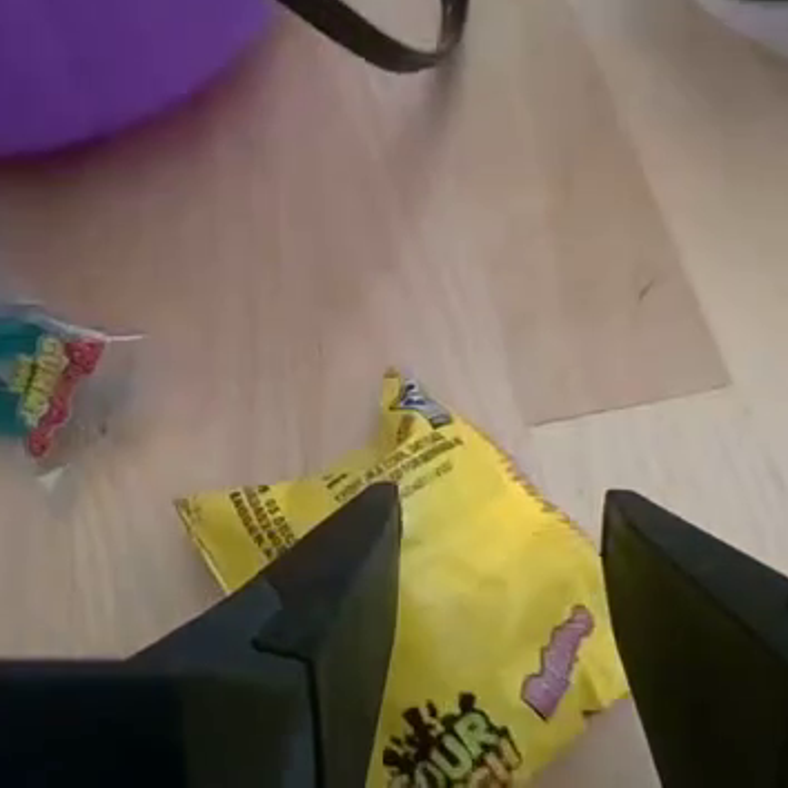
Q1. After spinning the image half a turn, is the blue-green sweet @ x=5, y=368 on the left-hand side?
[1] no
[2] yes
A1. 1

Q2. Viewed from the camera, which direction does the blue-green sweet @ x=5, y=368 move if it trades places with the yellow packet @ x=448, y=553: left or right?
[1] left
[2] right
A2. 2

